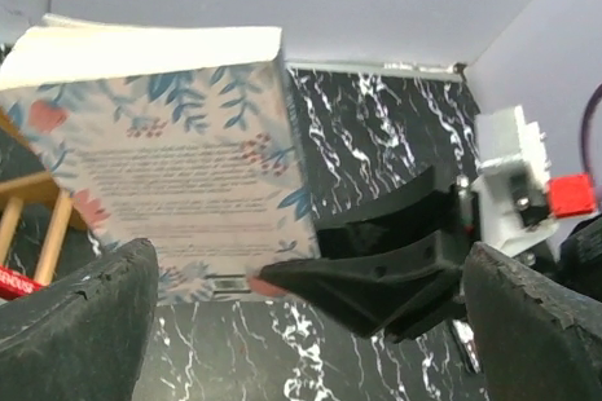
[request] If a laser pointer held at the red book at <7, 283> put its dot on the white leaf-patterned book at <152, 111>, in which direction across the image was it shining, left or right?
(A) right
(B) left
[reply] A
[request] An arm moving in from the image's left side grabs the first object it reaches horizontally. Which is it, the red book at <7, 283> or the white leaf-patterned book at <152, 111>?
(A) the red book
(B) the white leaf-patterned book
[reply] A
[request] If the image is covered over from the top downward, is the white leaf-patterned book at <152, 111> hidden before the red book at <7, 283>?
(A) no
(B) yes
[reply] B
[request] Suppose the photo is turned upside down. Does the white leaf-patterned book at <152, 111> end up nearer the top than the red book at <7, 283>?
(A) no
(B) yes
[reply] A
